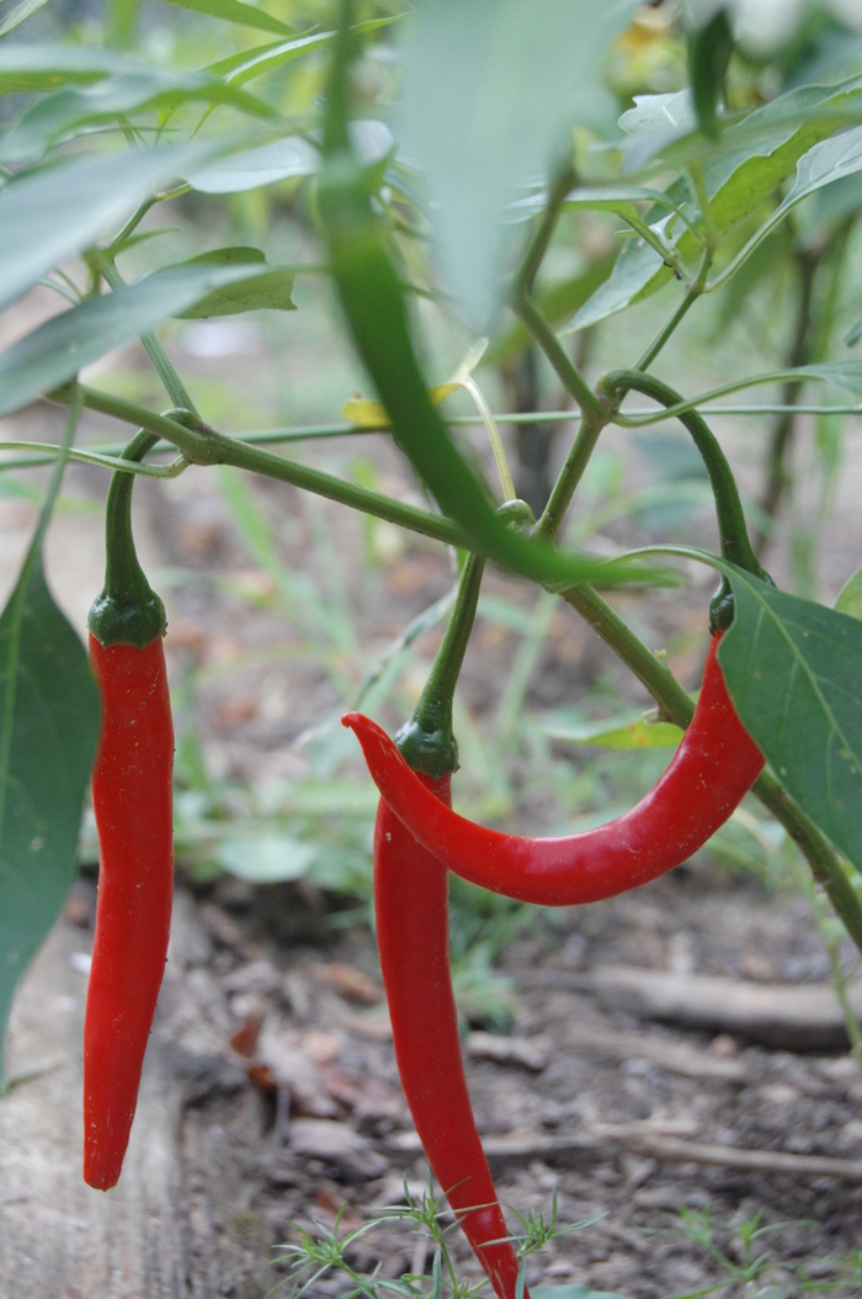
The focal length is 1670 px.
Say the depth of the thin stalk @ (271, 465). 0.260 m
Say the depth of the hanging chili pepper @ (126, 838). 0.294 m
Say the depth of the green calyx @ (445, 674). 0.289 m
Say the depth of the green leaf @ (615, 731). 0.352 m
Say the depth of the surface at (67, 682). 0.244 m
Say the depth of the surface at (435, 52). 0.194 m
